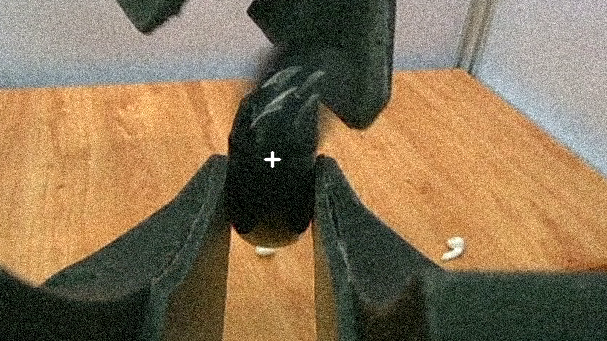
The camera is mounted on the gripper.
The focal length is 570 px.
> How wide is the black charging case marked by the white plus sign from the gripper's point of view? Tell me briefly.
The black charging case marked by the white plus sign is roughly 0.8 inches across.
